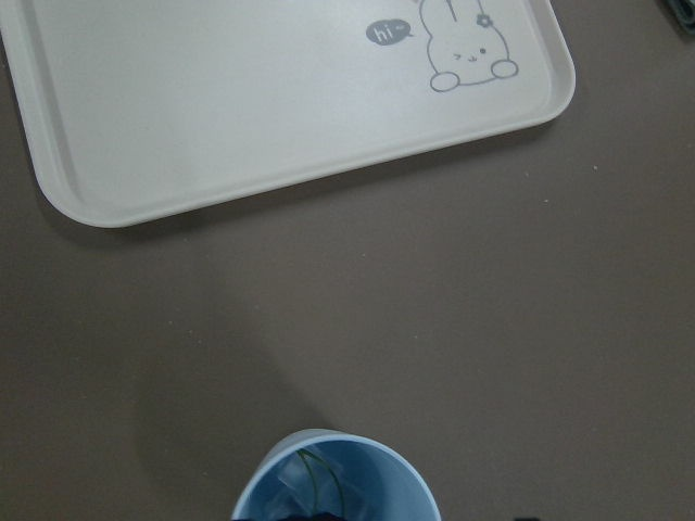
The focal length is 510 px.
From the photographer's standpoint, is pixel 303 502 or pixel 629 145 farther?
pixel 629 145

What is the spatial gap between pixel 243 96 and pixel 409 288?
0.463ft

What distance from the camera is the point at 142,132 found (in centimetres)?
26.8

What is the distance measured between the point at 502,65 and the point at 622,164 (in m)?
0.098

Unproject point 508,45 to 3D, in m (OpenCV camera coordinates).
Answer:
(0.101, -0.137, 0.316)

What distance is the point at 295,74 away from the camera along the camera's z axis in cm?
28.8

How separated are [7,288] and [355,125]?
198 millimetres

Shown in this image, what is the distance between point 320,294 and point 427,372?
72 millimetres

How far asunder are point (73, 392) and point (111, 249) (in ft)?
0.235

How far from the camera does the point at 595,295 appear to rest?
0.982 ft

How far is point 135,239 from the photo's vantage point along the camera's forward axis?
0.259 meters

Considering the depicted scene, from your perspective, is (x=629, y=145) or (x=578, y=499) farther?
(x=629, y=145)

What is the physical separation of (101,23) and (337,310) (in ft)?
0.663

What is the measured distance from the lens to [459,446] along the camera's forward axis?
0.885 ft

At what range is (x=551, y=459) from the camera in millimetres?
277

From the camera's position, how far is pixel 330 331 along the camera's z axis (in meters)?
0.268

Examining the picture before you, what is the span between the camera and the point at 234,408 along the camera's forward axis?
0.253 metres

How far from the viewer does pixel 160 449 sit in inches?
9.61

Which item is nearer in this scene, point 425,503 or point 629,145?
point 425,503

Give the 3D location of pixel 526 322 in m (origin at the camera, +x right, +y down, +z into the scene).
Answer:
(0.102, 0.034, 0.288)

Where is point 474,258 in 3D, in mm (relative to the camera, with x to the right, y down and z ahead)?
(72, -3, 289)

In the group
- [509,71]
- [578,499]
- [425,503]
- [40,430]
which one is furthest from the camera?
[509,71]

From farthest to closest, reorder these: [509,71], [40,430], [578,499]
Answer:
[509,71], [578,499], [40,430]
